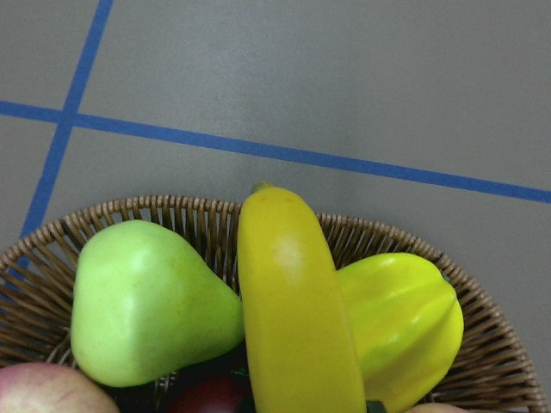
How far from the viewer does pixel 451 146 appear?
0.301m

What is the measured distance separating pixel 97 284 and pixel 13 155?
13.7 cm

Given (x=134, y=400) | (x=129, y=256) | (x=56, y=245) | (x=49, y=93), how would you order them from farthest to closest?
(x=49, y=93), (x=56, y=245), (x=134, y=400), (x=129, y=256)

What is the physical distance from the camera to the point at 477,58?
1.087ft

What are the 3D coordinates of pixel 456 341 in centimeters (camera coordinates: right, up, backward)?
(8.7, -6.6, -19.2)

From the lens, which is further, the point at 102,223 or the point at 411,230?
the point at 411,230

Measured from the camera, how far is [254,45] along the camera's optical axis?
30.6cm

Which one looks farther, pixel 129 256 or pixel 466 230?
pixel 466 230

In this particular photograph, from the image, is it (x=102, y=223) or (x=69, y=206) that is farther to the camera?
(x=69, y=206)

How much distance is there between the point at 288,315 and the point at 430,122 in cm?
23.1

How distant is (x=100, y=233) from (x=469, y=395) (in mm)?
224

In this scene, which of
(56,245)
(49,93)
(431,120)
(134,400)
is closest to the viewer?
(134,400)

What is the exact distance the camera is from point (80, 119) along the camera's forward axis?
269 millimetres

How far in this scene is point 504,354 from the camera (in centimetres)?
21.9

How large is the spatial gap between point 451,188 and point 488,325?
10.4cm

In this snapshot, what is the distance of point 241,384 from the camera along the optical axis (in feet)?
0.618

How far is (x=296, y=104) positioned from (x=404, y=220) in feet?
0.376

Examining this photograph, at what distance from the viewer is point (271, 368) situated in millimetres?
130

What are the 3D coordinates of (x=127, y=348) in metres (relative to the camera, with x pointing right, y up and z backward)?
(-0.063, -0.062, -0.170)

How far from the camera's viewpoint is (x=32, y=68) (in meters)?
0.275

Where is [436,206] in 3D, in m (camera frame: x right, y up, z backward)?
(0.115, -0.001, -0.284)

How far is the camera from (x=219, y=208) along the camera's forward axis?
22.7 centimetres

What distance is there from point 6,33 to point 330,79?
237 millimetres
